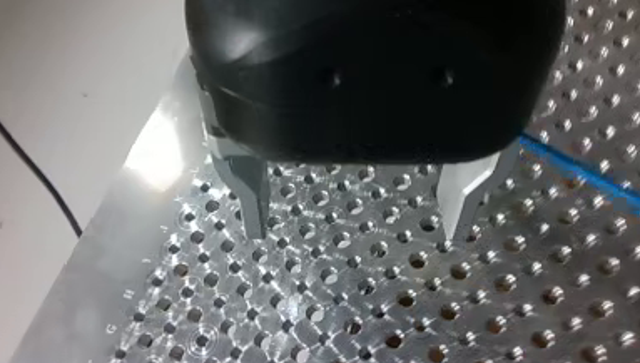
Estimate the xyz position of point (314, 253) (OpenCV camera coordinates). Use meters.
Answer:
(-0.003, 0.037, 0.263)

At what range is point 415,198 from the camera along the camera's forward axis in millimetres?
264

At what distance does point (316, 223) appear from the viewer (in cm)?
27.1

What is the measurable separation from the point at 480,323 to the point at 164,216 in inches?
7.14

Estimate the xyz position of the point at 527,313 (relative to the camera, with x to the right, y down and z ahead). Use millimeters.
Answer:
(92, 59, 226)

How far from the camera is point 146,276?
0.278 metres

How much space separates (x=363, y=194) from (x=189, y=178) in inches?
4.21

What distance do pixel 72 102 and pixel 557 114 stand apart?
139.8 centimetres

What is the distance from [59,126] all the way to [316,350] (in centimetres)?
133.4

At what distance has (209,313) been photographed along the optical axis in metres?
0.259

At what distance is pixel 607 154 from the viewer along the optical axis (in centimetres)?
25.1

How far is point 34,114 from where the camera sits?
1.402 m

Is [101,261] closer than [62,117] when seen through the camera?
Yes

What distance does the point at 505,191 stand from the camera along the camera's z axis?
255mm

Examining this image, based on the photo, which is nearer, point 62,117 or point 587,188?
point 587,188

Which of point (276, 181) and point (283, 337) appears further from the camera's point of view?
point (276, 181)

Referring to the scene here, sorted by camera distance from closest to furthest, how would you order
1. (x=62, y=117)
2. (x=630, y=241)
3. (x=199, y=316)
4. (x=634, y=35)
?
(x=630, y=241) → (x=199, y=316) → (x=634, y=35) → (x=62, y=117)

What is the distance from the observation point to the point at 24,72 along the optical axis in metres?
1.510

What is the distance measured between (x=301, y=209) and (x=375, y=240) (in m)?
0.046

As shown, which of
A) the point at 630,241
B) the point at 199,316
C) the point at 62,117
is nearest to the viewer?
the point at 630,241

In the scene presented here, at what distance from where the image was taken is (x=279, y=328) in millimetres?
247

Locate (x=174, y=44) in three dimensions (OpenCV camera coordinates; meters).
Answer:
(-0.406, -0.383, 1.433)
